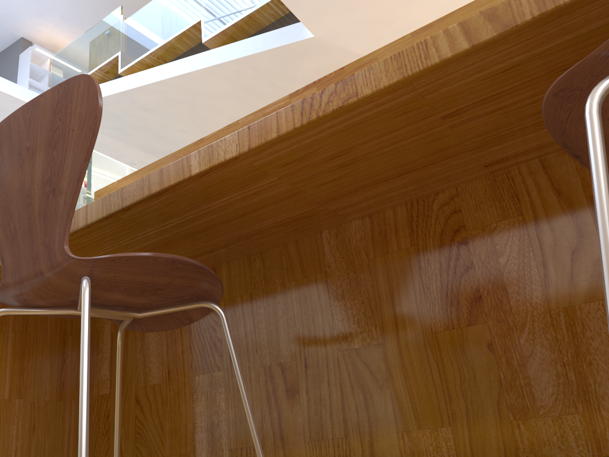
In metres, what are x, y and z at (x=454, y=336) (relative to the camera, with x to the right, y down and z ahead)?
(0.31, 0.22, 1.08)

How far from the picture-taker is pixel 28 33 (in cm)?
943

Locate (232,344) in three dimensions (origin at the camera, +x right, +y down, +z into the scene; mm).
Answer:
(-133, 214, 973)

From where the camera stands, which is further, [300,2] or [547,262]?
[300,2]

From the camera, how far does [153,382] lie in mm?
1540

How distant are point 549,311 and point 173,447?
103 centimetres

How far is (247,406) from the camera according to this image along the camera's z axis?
93 cm

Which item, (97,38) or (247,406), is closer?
(247,406)

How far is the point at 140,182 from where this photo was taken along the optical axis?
3.45 ft

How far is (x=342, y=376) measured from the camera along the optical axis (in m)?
1.20

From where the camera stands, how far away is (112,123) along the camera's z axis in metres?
7.88

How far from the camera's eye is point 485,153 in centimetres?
102

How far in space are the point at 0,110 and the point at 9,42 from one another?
9.60 feet

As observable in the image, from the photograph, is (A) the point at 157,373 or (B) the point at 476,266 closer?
(B) the point at 476,266

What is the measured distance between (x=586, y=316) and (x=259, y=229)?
0.71 meters

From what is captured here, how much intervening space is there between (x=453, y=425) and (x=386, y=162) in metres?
0.53

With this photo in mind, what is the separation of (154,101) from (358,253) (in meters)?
6.31

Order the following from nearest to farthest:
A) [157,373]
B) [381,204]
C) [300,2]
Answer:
1. [381,204]
2. [157,373]
3. [300,2]

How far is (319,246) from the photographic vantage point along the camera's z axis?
132cm

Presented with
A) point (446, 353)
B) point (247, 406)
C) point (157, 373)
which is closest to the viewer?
point (247, 406)

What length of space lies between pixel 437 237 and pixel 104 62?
7.06 m

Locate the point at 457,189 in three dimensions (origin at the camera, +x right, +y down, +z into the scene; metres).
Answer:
(0.33, -0.09, 1.15)

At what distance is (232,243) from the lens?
133 centimetres
